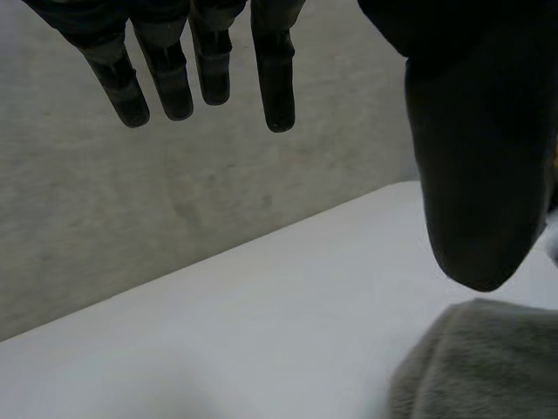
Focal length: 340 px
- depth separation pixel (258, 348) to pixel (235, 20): 11.4 inches
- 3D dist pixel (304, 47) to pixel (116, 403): 29.1 inches
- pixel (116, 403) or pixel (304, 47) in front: Pixel (116, 403)
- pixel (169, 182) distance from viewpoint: 25.1 inches
